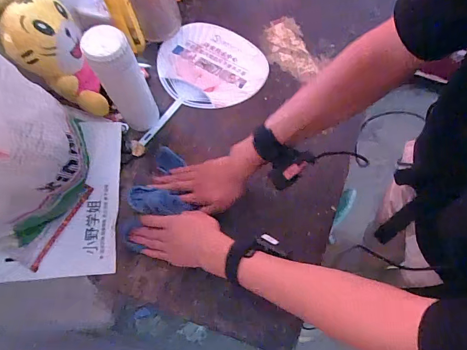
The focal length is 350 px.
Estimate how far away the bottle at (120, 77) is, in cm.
56.6
